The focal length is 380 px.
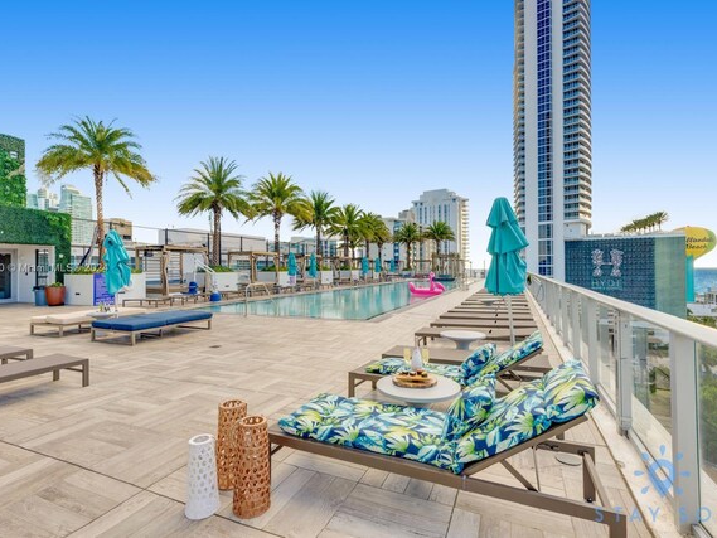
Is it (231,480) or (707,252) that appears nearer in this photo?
(231,480)

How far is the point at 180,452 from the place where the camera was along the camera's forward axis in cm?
296

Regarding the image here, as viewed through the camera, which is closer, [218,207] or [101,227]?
[101,227]

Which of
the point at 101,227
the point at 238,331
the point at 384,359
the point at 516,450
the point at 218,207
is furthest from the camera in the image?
the point at 218,207

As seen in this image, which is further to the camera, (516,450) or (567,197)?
(567,197)

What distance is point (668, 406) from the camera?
7.25 ft

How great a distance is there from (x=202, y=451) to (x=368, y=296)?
18.7m

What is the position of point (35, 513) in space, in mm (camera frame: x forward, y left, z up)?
(2181, 1882, -1425)

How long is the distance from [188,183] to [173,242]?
388cm

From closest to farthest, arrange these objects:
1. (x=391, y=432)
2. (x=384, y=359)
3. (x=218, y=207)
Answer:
1. (x=391, y=432)
2. (x=384, y=359)
3. (x=218, y=207)

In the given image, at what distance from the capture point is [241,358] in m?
6.10

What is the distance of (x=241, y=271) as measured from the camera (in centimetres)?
2401

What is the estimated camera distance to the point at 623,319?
10.5ft

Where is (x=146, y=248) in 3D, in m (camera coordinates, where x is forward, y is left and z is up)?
(15.65, 8.81, 0.83)

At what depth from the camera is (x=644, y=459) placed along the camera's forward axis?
9.05 feet

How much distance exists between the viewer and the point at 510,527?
2.08m

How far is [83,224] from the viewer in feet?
59.1

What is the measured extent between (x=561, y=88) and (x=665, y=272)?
3577 cm

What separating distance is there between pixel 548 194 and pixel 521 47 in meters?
30.3

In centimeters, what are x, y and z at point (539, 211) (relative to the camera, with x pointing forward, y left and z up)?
(6763, -3167, 1011)

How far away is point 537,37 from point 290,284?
240 feet

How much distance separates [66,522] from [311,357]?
4157 millimetres

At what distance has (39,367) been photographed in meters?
4.15
